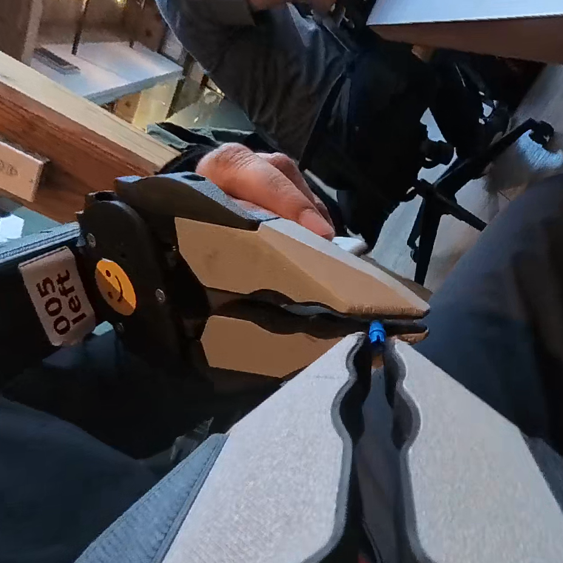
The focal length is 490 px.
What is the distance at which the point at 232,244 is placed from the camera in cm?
18.8

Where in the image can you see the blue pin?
[376,330]

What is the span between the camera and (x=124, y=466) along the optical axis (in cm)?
33.0

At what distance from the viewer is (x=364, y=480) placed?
345 millimetres

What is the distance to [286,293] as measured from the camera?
0.579ft

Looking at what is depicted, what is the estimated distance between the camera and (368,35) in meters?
1.48

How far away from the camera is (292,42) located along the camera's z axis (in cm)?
140.9

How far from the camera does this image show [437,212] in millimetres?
1607
